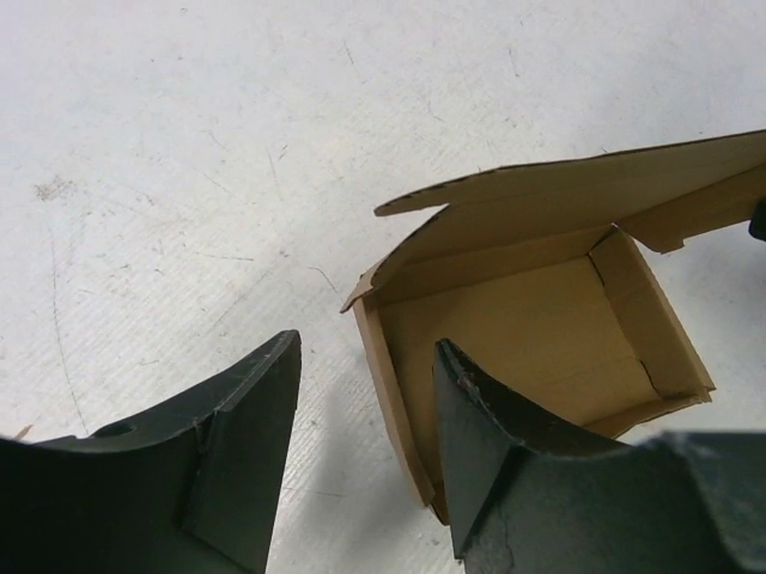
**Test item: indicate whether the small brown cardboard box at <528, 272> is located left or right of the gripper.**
right

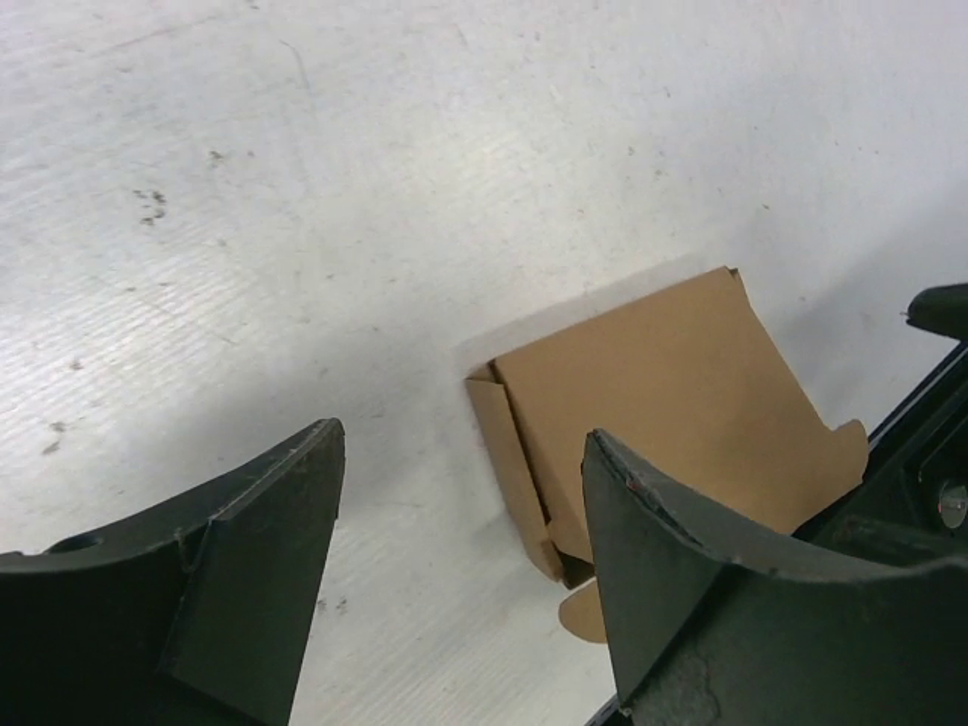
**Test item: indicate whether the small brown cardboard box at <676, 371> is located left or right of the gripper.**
right

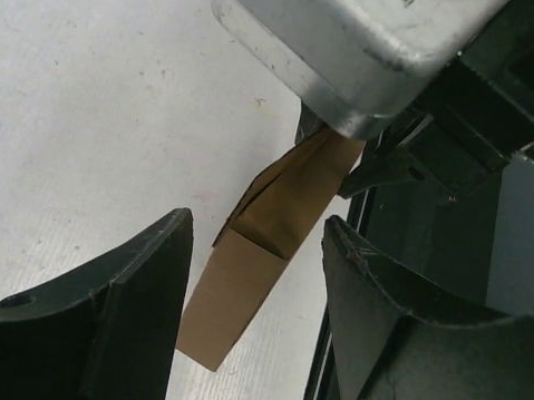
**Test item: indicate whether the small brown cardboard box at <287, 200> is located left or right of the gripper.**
right

